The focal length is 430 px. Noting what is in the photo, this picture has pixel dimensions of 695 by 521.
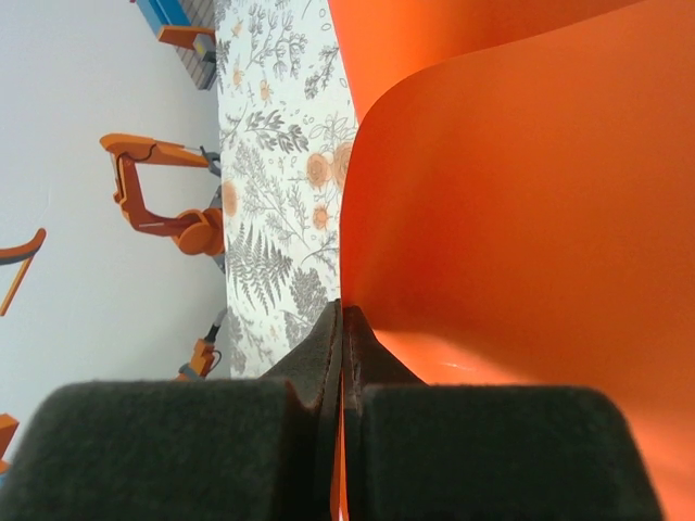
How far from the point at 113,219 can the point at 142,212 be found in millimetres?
34

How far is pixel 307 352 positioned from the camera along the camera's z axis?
0.098m

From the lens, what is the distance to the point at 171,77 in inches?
19.77

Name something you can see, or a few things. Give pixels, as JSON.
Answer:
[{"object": "paper", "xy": [521, 217]}]

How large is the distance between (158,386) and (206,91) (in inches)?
22.37

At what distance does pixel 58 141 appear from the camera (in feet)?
1.469

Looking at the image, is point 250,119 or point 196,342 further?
point 196,342

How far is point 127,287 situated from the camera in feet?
1.740

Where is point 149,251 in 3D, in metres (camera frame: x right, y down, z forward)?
(-0.253, -0.010, 0.537)

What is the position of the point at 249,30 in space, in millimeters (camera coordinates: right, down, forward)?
(-94, -213, 397)

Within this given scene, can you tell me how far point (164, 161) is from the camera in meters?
0.521

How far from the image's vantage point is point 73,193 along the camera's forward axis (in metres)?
0.468

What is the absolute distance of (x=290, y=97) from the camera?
0.364 m

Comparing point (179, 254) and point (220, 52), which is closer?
point (220, 52)

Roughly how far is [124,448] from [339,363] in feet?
0.211

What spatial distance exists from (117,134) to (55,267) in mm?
166

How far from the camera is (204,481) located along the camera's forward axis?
0.098 ft

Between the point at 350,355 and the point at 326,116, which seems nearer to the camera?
the point at 350,355
